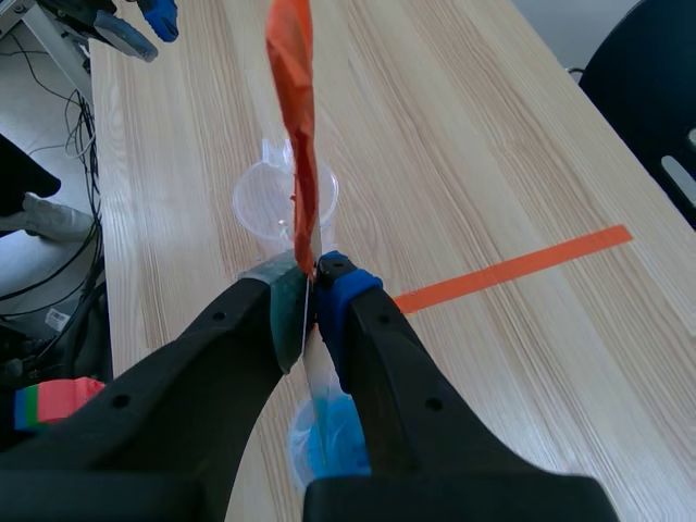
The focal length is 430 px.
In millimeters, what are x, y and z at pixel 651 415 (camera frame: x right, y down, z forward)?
(259, 137, 366)

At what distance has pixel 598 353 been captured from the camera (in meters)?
0.391

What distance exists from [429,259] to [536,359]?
14.0 centimetres

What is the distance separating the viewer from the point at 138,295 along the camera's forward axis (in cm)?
44.5

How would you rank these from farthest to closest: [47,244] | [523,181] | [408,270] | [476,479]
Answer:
[47,244] > [523,181] > [408,270] > [476,479]

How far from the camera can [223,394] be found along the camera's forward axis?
3.25 inches

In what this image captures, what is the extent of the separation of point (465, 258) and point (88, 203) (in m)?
1.322

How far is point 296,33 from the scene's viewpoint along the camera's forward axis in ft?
0.247

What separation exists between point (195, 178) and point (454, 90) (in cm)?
34.3

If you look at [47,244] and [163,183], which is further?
[47,244]

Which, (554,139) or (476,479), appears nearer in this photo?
(476,479)

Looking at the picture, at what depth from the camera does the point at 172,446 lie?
0.218ft

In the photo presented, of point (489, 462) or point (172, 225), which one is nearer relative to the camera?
point (489, 462)

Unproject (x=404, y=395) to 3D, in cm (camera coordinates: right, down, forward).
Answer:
(0.8, 2.2, 6.8)

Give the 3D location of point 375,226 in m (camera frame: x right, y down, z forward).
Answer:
(0.022, -0.035, 0.465)

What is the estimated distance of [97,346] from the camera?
2.180 ft

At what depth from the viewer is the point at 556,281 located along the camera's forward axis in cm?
42.4

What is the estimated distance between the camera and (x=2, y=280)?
4.108 feet

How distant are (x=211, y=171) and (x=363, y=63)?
0.253 meters

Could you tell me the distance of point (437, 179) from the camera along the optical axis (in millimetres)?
487

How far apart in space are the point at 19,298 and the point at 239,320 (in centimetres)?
148.2

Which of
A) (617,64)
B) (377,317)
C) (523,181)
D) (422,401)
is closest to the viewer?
(422,401)

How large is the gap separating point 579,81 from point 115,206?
0.718 m
